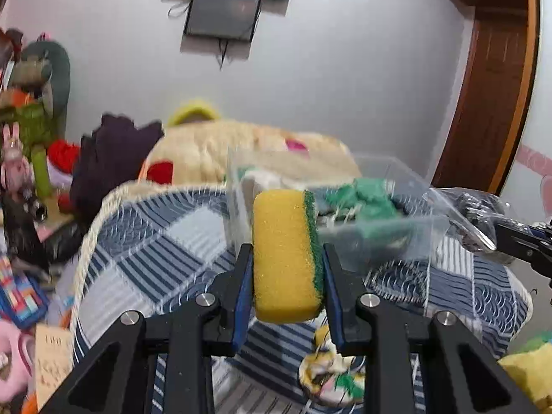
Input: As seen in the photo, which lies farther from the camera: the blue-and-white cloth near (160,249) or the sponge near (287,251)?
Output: the blue-and-white cloth
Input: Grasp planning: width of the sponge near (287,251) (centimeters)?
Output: 3.0 centimeters
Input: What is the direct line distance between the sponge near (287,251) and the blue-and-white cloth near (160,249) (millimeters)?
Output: 198 millimeters
